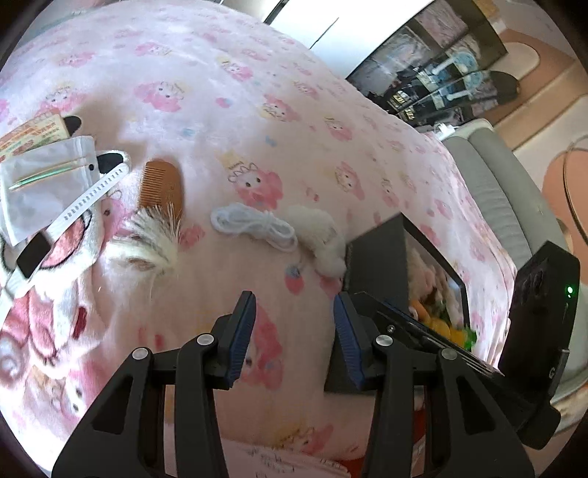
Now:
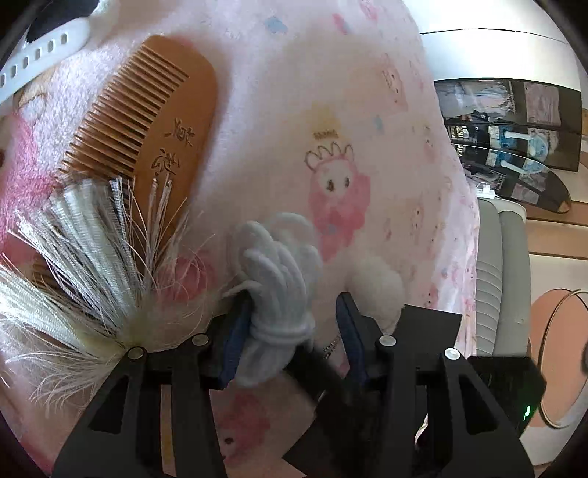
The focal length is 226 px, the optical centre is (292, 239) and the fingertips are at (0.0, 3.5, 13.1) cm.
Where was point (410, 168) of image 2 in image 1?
[318, 153]
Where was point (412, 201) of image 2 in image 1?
[333, 171]
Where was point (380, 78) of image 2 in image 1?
[263, 115]
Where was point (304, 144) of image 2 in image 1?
[224, 174]
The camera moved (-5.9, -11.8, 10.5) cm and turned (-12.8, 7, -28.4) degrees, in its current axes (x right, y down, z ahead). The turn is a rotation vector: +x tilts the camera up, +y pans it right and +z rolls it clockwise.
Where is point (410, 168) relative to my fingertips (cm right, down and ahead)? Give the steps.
Match in image 1: (318, 153)
Lens distortion: too large to triangulate
Depth ~ 26.4 cm
Right of the camera ~ 15.8 cm
Down from the camera ~ -9.5 cm
From the fingertips = (right, down, depth) - fingertips = (15.8, -9.5, 26.4) - (0.0, 3.5, 13.1) = (15.8, -13.0, 13.3) cm
Between the fingers? no
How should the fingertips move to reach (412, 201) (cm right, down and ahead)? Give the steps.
Match in image 1: (333, 171)
Lens distortion: too large to triangulate
Depth ~ 27.8 cm
Right of the camera ~ 16.6 cm
Down from the camera ~ -5.3 cm
From the fingertips = (right, down, depth) - fingertips = (16.6, -5.3, 27.8) - (0.0, 3.5, 13.1) = (16.6, -8.8, 14.7) cm
Between the fingers? no
